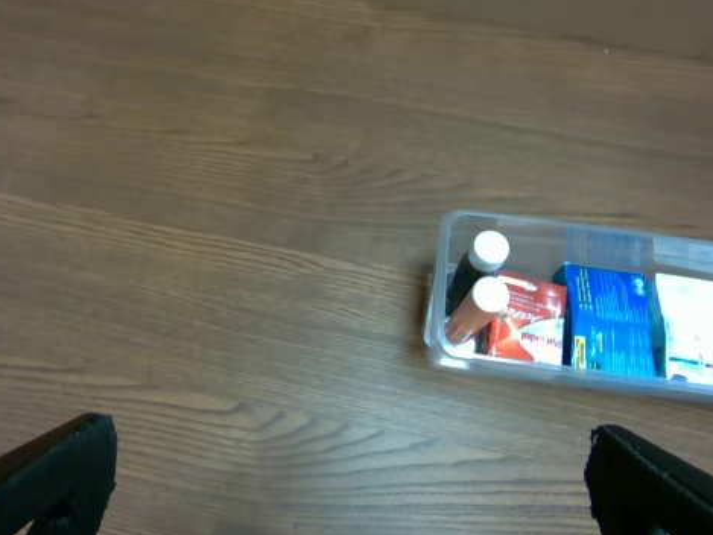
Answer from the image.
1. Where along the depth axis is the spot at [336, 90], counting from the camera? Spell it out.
Twenty-four inches
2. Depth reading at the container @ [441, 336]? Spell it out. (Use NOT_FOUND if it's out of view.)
Fifteen inches
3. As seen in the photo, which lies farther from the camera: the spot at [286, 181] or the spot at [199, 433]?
The spot at [286, 181]
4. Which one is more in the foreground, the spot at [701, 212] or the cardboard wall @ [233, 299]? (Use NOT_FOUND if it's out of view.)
NOT_FOUND
